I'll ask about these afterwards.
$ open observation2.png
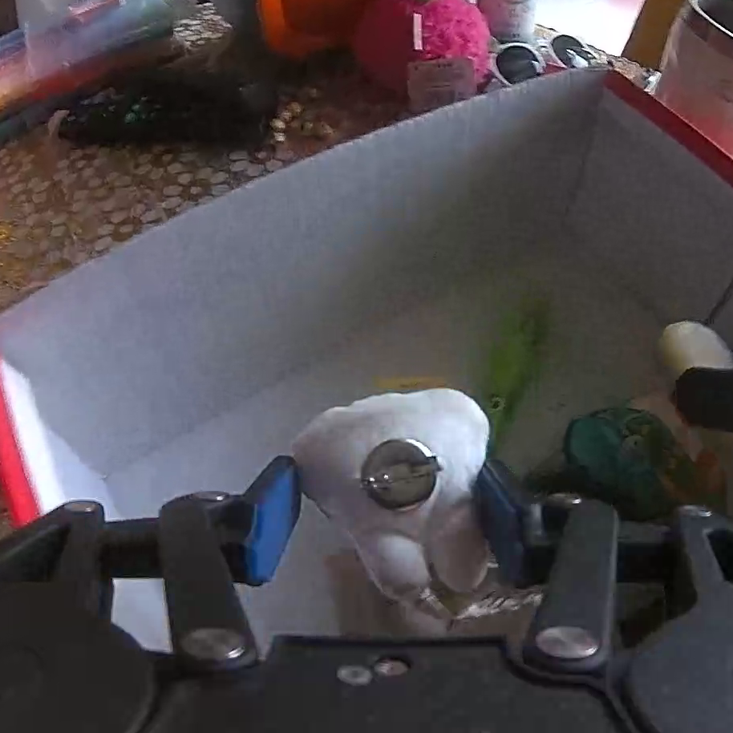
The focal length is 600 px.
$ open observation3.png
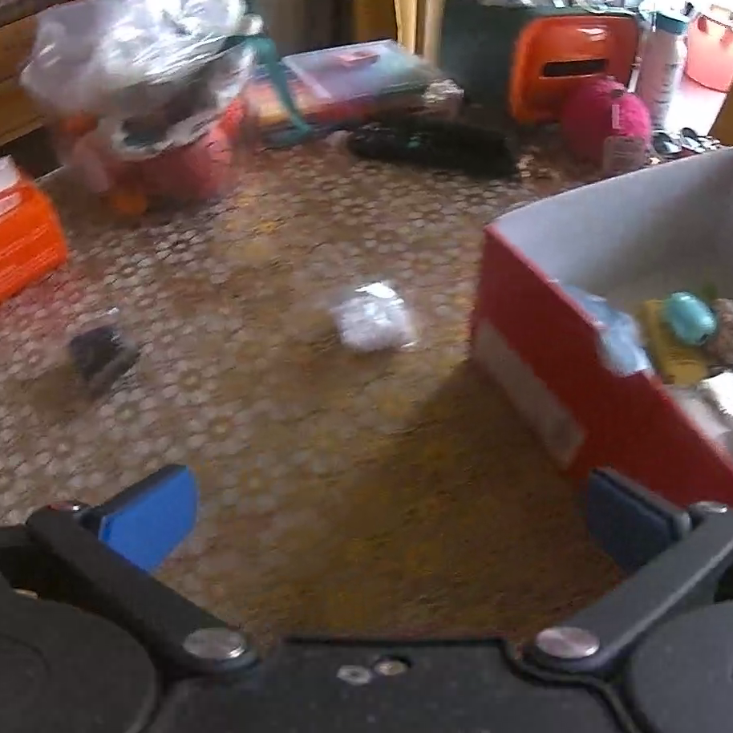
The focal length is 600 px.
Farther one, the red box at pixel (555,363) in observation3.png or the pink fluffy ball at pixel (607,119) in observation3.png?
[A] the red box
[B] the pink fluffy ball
[B] the pink fluffy ball
